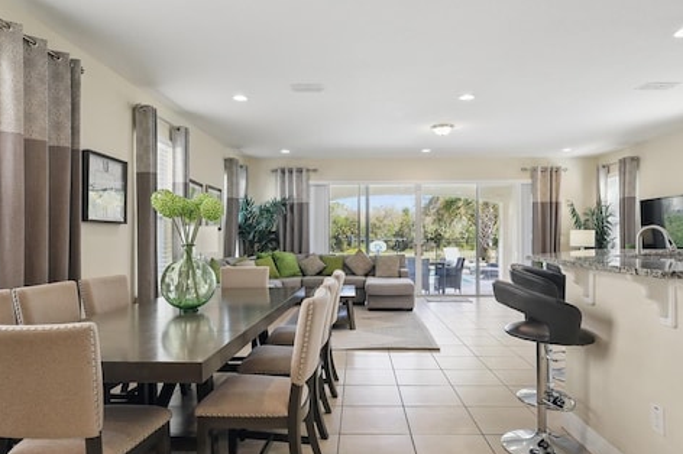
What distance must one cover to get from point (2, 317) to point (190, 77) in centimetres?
264

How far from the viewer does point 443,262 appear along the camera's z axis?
8.45 meters

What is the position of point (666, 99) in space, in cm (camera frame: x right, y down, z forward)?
(346, -136, 476)

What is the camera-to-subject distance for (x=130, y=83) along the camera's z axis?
171 inches

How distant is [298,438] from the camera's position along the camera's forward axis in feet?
6.60

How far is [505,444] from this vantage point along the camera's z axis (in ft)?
8.49

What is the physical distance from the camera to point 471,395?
3370mm

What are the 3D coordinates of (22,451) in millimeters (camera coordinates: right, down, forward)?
(-1141, 806, 1606)

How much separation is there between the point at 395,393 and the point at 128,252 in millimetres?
2840

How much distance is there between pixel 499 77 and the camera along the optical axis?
163 inches

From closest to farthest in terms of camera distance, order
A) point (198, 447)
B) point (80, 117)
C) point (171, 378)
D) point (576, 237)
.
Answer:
point (171, 378), point (198, 447), point (80, 117), point (576, 237)

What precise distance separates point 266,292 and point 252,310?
807 millimetres

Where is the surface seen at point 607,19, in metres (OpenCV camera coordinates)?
(1.81, -1.41, 3.06)

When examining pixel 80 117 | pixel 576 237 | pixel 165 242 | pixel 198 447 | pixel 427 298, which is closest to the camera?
pixel 198 447

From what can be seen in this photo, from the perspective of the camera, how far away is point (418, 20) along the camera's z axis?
3088 millimetres

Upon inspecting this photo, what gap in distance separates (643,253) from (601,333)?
1.10 meters

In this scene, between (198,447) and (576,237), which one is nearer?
(198,447)

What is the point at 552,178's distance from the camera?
805 cm

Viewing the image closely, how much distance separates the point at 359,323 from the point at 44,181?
400 cm

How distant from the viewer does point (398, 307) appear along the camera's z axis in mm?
6825

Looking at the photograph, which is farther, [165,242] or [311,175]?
[311,175]

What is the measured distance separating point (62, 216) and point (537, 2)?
3.47 meters

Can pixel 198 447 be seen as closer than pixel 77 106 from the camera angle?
Yes
